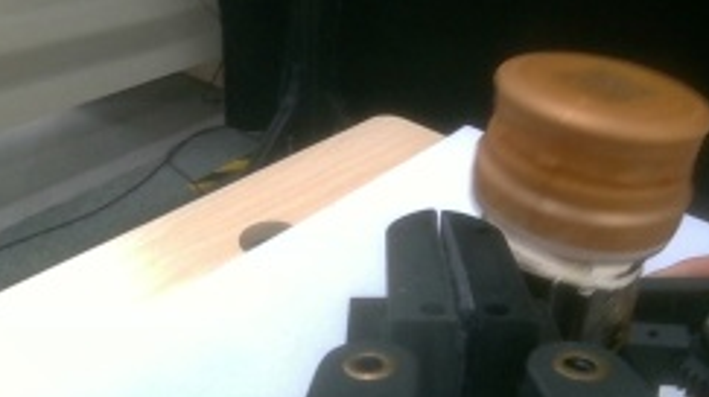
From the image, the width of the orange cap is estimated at 39 mm.
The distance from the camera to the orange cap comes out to 105 mm.
